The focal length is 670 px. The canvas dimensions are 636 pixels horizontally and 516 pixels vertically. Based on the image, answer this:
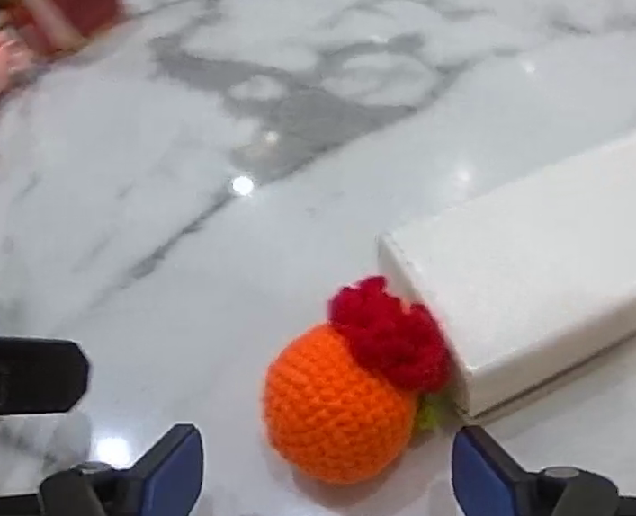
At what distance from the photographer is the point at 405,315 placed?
0.160 m

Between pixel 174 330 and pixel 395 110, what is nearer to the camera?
pixel 174 330

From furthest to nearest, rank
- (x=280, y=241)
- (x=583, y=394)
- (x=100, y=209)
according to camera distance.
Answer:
(x=100, y=209) → (x=280, y=241) → (x=583, y=394)

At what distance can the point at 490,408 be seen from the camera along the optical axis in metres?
0.185

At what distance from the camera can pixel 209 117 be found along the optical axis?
0.293 m

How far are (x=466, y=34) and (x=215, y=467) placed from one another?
22.5cm

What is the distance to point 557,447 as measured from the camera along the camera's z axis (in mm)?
175

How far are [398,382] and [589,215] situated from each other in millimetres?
80

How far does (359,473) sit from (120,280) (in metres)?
0.124

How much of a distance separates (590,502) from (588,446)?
100 mm

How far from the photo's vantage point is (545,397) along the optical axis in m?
0.185

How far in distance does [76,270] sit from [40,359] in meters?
0.114

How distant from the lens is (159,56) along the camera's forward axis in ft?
1.096

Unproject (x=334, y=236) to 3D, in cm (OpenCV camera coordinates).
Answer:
(0.6, -0.7, 23.7)

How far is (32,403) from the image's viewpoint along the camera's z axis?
0.139 m

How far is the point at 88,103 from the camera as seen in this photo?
0.319 metres

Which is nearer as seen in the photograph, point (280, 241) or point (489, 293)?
point (489, 293)

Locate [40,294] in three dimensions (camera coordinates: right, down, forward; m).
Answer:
(-0.107, 0.013, 0.244)

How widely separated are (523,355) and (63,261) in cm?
17.7

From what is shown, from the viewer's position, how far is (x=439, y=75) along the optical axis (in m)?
0.285

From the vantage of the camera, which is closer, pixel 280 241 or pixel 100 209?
pixel 280 241

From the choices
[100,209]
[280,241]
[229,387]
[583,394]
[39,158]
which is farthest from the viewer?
[39,158]

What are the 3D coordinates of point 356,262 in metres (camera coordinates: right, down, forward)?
(0.013, 0.001, 0.229)
